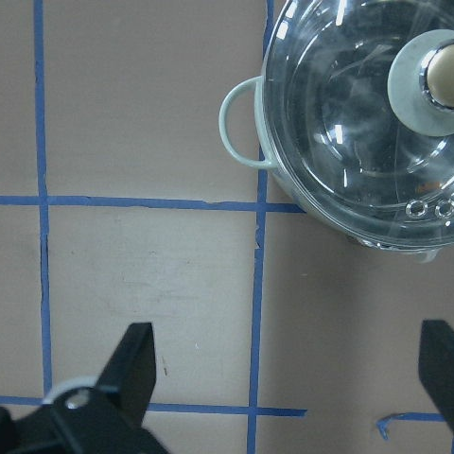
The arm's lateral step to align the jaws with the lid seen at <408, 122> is 8.9 cm right.
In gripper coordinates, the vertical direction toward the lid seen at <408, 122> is up.
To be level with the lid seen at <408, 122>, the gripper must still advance 16.2 cm.
